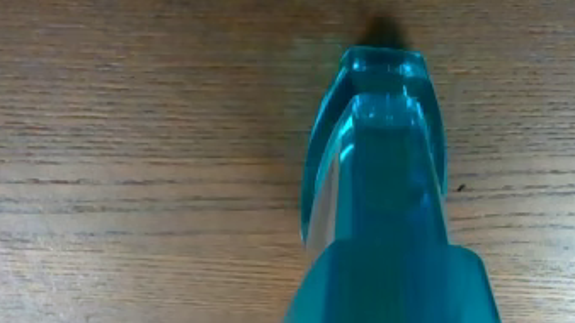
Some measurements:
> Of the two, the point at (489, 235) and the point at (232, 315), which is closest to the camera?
point at (489, 235)
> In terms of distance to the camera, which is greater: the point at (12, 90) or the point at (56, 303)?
point at (56, 303)
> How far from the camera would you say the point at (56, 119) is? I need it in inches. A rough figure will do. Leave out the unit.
7
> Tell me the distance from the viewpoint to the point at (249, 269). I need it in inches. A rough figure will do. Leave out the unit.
8
